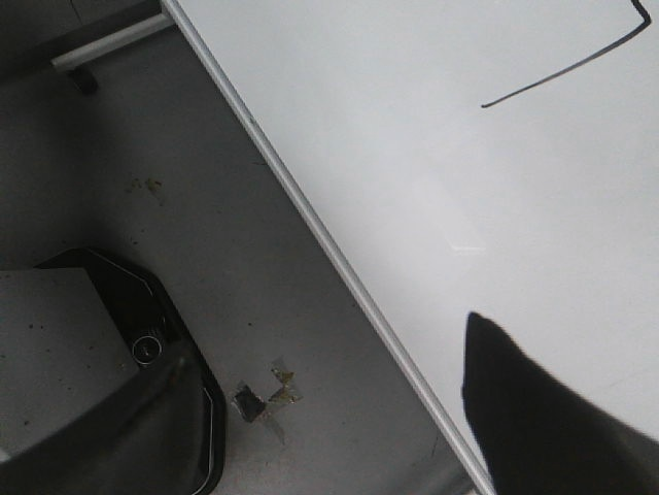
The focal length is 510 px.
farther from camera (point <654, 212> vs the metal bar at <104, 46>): the metal bar at <104, 46>
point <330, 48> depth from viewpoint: 43 centimetres
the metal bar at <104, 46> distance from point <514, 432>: 134 centimetres
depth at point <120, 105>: 123 centimetres
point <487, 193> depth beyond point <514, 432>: 29 centimetres
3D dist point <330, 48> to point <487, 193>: 18 centimetres
